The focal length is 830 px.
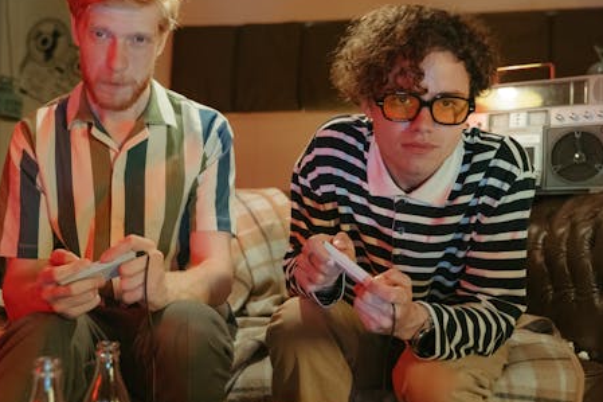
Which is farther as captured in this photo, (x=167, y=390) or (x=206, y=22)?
(x=206, y=22)

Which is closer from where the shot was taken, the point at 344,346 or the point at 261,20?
the point at 344,346

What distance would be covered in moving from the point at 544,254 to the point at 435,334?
2.59 ft

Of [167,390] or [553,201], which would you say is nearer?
[167,390]

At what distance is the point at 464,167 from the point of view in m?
1.52

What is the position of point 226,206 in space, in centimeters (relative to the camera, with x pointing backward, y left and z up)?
(-154, 14, -1)

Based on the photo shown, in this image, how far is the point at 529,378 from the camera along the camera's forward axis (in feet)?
5.04

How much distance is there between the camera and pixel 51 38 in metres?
5.78

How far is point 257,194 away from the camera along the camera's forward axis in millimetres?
2411

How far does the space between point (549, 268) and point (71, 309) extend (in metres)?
1.19

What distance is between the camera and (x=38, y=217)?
1476 millimetres

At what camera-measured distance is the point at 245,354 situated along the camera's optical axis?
66.6 inches

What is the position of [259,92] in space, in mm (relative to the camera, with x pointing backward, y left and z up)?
(-5286, 267, 695)

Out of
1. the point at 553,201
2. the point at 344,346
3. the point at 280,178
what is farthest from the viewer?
the point at 280,178

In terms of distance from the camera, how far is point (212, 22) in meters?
5.41

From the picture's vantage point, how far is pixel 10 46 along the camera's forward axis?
567 cm

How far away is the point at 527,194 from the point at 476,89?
0.21m

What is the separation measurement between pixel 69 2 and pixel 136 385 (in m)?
0.70

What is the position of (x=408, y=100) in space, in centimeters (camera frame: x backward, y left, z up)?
(-142, -18, 17)

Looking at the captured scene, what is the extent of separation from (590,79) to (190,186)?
1.42 meters

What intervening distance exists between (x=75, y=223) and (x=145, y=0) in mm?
420

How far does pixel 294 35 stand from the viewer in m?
5.25

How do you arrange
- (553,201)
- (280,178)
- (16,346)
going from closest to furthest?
1. (16,346)
2. (553,201)
3. (280,178)
